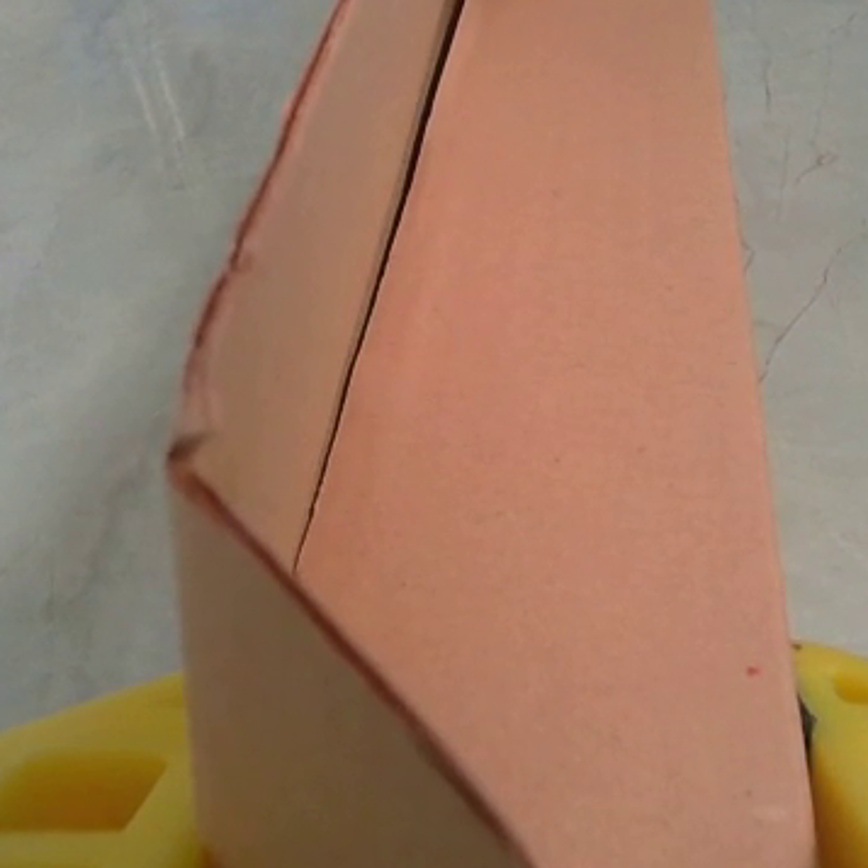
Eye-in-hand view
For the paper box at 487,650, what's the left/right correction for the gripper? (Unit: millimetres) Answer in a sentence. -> The left-right offset of the paper box at 487,650 with respect to the end effector is 3 mm to the left.
